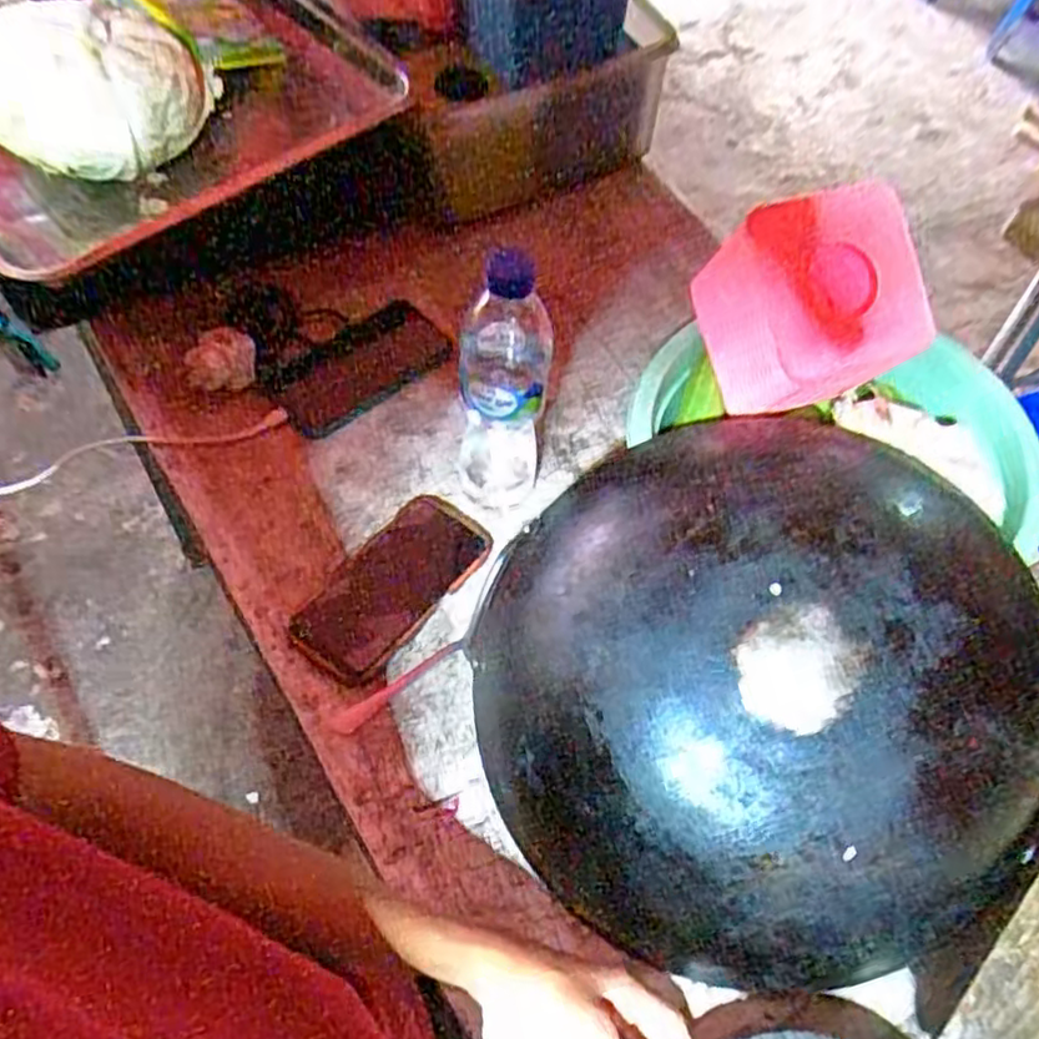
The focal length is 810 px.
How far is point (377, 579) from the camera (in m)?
0.64
